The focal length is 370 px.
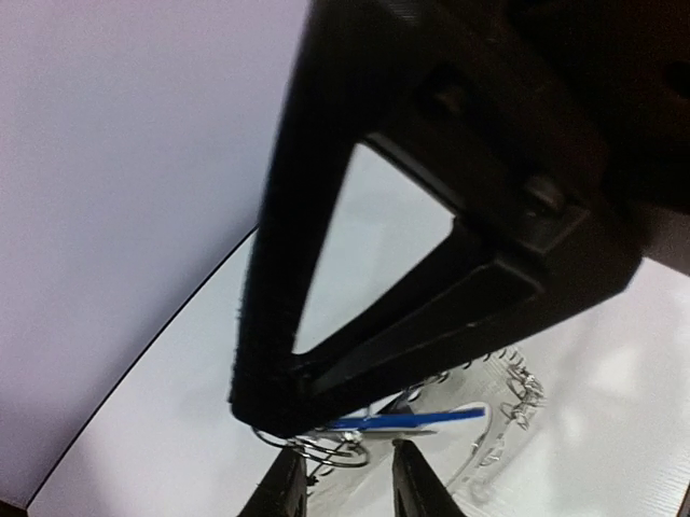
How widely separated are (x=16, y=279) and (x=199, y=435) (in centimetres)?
36.0

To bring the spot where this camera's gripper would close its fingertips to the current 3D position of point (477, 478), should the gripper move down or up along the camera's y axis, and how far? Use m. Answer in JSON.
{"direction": "down", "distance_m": 0.137}

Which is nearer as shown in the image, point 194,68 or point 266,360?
point 266,360

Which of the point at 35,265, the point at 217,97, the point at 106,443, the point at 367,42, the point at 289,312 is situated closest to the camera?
the point at 367,42

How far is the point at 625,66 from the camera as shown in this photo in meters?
0.033

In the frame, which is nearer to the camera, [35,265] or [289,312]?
[289,312]

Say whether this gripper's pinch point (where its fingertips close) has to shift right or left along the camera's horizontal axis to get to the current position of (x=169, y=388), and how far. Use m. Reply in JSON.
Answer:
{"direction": "left", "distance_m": 0.248}

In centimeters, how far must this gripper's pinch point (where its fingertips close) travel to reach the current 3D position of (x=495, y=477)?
25.5

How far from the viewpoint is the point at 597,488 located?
21.2cm

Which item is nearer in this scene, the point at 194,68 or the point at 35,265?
the point at 35,265

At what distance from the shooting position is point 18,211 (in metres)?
0.391

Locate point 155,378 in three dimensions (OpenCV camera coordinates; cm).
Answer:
(-28.2, 18.6, 51.2)

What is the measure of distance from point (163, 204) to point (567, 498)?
65.0 cm

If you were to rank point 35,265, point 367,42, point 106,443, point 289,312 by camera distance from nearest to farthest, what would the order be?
point 367,42 < point 289,312 < point 35,265 < point 106,443

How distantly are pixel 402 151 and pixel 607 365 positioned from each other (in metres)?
0.356

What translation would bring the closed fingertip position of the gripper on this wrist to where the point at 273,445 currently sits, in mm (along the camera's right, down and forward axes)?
(-71, 150, 276)

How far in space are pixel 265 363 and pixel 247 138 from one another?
0.631 m

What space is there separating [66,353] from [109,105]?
1.328ft

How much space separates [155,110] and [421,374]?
0.583 meters

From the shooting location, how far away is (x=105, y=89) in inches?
17.01

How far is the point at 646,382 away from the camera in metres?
0.244

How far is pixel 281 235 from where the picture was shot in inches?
2.04

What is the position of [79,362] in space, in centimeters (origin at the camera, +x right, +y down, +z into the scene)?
(-43.7, 17.5, 50.9)

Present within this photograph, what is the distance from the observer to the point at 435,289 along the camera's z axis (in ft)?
0.226

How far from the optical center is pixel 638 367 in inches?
10.09

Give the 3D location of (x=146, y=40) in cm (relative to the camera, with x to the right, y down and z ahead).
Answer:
(-29.2, -33.7, 44.7)

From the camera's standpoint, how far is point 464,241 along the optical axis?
0.217ft
